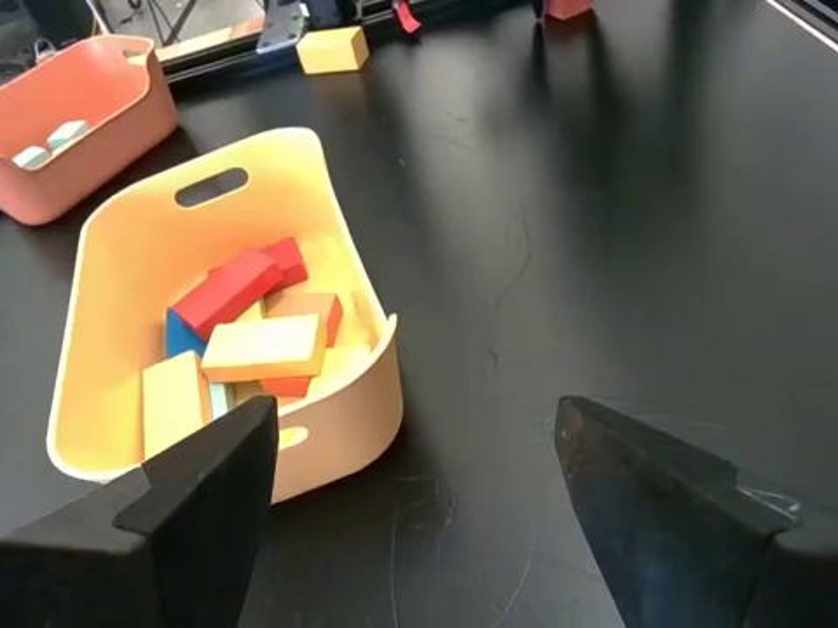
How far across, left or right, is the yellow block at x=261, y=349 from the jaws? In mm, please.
Left 65 mm

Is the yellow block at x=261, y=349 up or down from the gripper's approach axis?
Down

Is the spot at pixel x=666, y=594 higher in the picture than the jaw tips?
No

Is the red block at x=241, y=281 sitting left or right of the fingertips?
Left

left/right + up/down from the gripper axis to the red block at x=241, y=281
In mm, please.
Left 84 mm, then down 36 mm

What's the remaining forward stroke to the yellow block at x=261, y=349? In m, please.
About 0.166 m

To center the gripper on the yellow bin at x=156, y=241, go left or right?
Left

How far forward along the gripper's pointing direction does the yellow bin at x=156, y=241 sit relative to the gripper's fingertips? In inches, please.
About 9.9 in

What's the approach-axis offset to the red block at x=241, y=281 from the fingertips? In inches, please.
About 8.7 in

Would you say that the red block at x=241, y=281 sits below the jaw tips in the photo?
No

